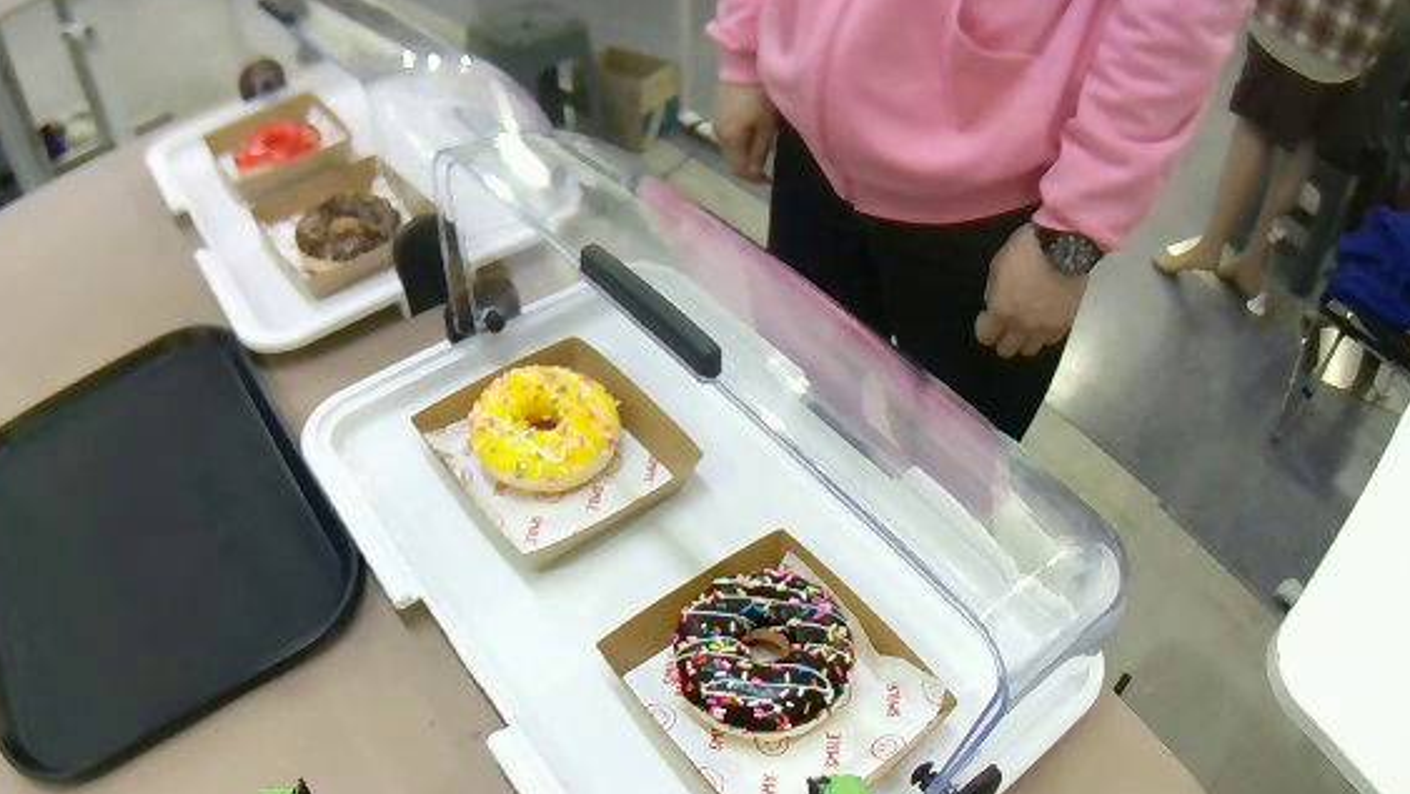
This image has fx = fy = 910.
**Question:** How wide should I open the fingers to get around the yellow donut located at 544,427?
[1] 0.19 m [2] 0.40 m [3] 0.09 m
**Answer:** [3] 0.09 m

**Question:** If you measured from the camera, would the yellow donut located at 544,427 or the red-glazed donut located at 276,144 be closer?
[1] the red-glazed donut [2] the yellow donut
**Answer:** [2] the yellow donut

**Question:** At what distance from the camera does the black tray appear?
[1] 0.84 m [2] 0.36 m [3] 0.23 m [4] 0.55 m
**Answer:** [4] 0.55 m

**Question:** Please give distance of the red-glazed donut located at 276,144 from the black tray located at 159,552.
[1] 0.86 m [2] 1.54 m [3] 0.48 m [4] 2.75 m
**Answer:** [3] 0.48 m

